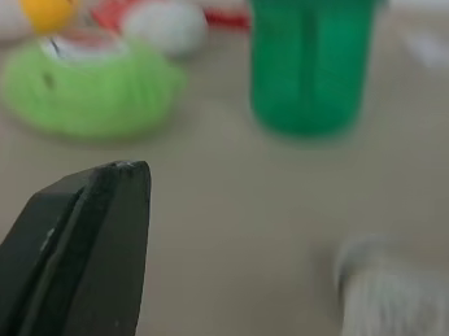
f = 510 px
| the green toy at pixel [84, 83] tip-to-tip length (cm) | 10.1 |
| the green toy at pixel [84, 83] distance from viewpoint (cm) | 28.0 |
